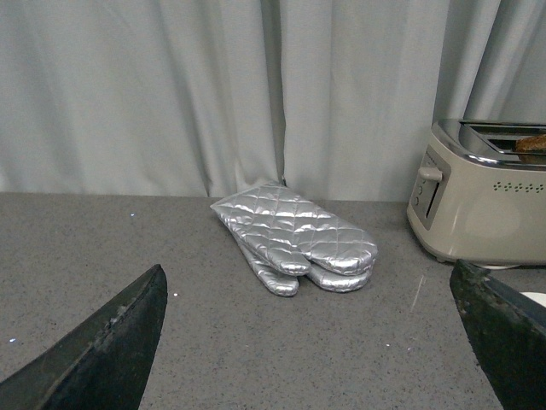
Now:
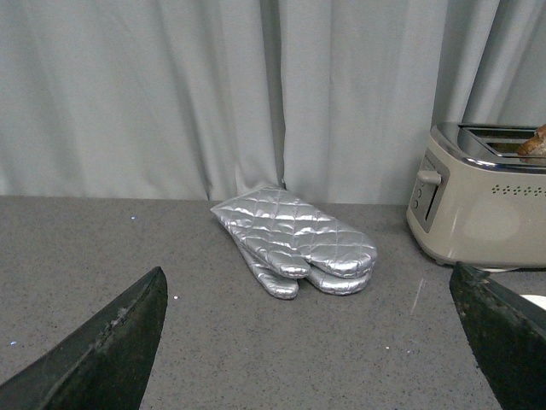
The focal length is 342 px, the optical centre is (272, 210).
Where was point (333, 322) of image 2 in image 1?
[333, 319]
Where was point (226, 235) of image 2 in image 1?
[226, 232]
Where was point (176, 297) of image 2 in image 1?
[175, 294]
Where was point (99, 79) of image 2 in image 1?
[98, 74]
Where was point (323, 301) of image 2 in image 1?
[324, 299]
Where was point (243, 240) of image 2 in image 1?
[243, 237]
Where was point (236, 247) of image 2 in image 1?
[236, 244]
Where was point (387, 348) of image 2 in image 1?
[388, 346]
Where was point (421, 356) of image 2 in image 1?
[421, 353]
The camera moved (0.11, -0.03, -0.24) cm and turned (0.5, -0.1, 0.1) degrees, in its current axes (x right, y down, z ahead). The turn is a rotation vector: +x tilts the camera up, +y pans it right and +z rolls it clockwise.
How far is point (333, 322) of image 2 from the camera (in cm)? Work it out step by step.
Same point in image 1: (333, 319)
Lens distortion: small
Without the rotation = (333, 319) rotated by (-0.5, 0.1, -0.1) degrees = (334, 322)
Parallax in x = 334 - 333 = 1 px, too small to triangulate
Depth by eye ≈ 43.9 cm
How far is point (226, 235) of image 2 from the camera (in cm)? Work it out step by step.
Same point in image 1: (226, 232)
Lens distortion: small
Without the rotation = (226, 232) rotated by (-0.5, 0.1, -0.1) degrees = (227, 235)
Parallax in x = 227 - 226 = 1 px, too small to triangulate
Depth by eye ≈ 59.7 cm
